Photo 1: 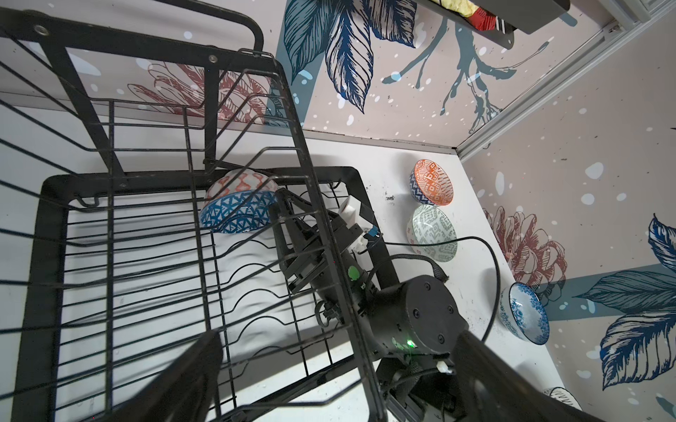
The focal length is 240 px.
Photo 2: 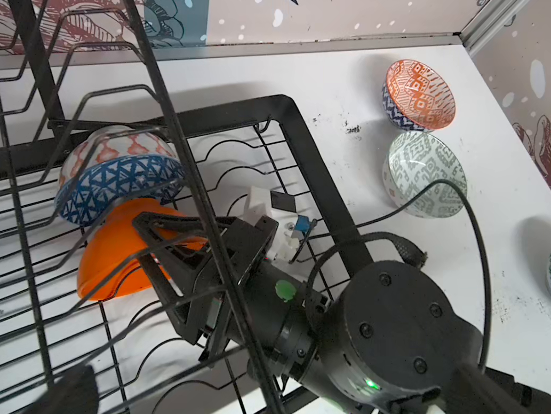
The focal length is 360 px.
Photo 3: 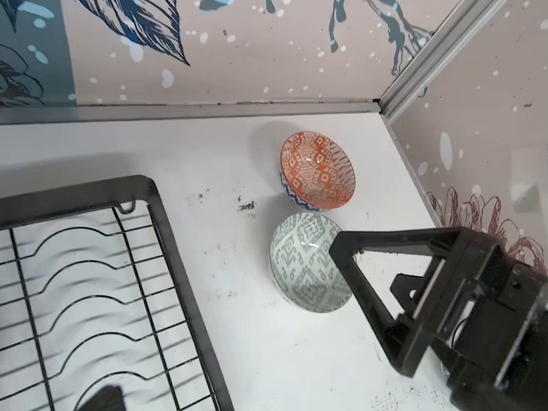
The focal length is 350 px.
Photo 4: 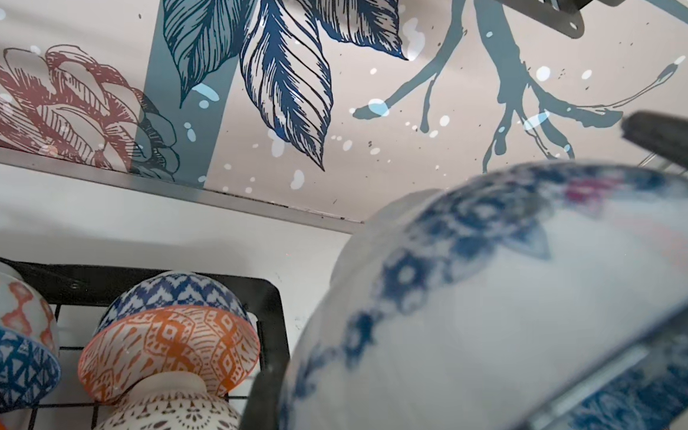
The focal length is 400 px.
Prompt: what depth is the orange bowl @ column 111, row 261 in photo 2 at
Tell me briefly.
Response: 0.276 m.

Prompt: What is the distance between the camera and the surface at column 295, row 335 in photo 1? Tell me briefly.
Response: 0.335 m or so.

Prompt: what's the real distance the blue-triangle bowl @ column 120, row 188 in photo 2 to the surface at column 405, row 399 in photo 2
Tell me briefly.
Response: Somewhere around 0.256 m.

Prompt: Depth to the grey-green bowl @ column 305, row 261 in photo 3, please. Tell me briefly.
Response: The grey-green bowl @ column 305, row 261 in photo 3 sits about 0.475 m away.

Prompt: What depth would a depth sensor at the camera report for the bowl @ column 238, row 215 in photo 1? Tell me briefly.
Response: The depth is 0.306 m.

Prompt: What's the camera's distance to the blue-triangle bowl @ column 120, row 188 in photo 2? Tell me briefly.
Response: Estimated at 0.311 m.

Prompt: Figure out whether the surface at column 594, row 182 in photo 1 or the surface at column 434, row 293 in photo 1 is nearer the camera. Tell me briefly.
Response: The surface at column 434, row 293 in photo 1 sits closer.

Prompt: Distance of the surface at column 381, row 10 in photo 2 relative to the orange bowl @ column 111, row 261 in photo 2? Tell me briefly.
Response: Estimated: 0.577 m.

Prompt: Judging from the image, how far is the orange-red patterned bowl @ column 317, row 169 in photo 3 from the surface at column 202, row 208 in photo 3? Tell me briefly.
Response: It's about 0.185 m.

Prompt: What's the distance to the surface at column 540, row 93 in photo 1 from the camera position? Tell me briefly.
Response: It's 0.613 m away.

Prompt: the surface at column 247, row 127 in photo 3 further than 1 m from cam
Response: No.

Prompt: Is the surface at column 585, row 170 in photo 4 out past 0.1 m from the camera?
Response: No.

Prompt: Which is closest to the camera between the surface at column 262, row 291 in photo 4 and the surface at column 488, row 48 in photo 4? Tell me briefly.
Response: The surface at column 262, row 291 in photo 4 is nearer the lens.

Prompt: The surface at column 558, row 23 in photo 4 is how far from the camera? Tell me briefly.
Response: It's roughly 0.249 m from the lens.

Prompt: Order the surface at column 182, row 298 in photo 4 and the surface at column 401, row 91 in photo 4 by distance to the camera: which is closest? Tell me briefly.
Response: The surface at column 182, row 298 in photo 4 is nearer the lens.

